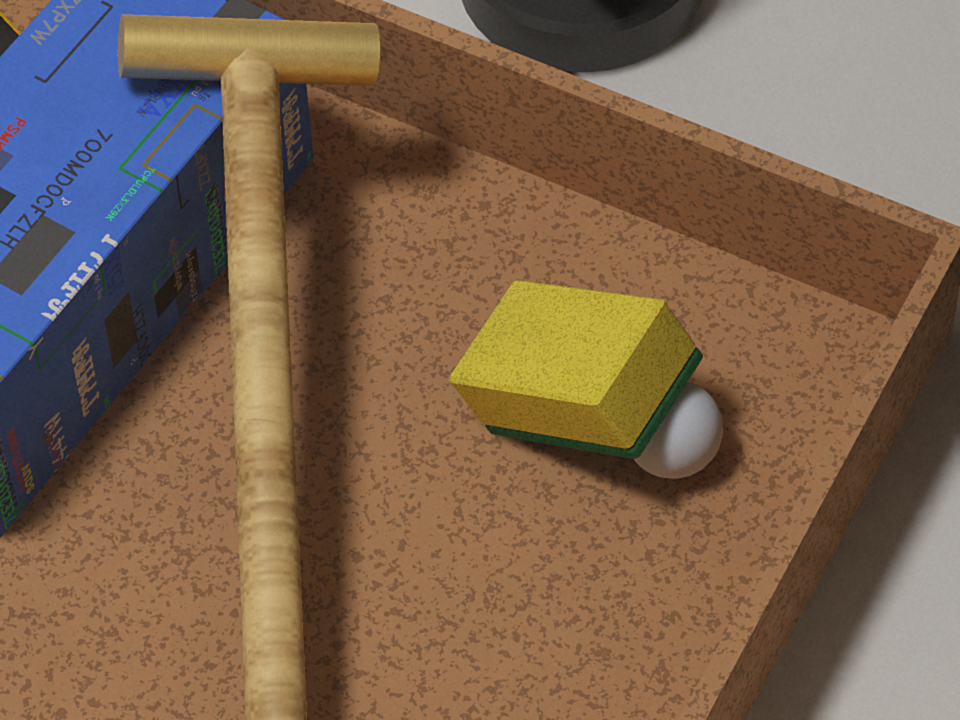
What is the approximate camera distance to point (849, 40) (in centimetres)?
172.2

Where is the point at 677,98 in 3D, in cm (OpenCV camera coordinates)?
(9.2, -12.1, 170.5)

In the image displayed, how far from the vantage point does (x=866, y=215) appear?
157.9cm

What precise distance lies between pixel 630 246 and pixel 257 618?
0.282 metres

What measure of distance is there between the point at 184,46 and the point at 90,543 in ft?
0.710

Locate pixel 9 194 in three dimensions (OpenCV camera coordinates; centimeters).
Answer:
(-19.9, -7.0, 155.8)

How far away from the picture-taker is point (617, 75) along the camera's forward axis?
5.620 feet

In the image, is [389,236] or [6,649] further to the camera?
[389,236]

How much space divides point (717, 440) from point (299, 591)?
199mm

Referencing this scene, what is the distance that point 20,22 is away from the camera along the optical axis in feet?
5.688

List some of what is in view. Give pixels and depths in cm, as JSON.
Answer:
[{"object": "sponge", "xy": [577, 368], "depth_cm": 153.8}]

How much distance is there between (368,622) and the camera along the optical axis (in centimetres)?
155.2

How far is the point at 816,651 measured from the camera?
1.543 m

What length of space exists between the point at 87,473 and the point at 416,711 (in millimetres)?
186

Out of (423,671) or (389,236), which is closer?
(423,671)

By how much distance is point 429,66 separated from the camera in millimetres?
1650

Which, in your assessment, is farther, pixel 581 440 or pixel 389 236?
pixel 389 236

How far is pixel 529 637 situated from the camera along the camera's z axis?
5.074ft
